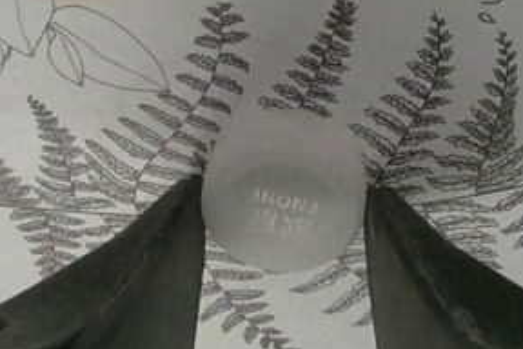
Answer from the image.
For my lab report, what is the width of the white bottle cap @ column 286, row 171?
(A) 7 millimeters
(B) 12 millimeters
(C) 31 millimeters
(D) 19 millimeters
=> (C)
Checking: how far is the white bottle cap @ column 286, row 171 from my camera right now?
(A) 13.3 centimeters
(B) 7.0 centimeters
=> (A)
